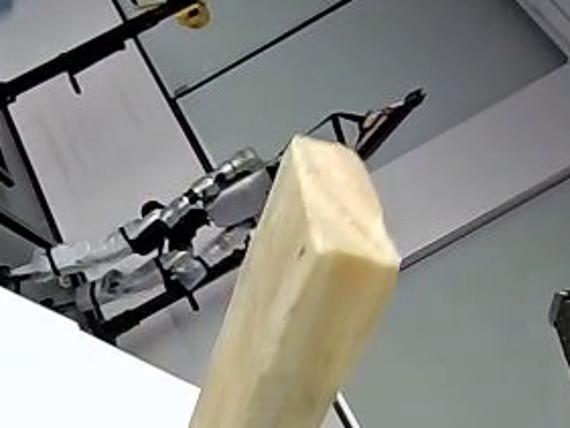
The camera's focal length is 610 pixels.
### What distance separates the spot at pixel (297, 378) from the camera (centimetres)?
10.0

### How far is the spot at pixel (384, 266) to the spot at pixel (370, 315) (centimetres)?
0.9

### How far away does the spot at pixel (384, 266) sit from the point where this was shot (centimetres)?
9.2

### What is the distance between the camera and the spot at pixel (278, 295) (centimetres)?
9.9

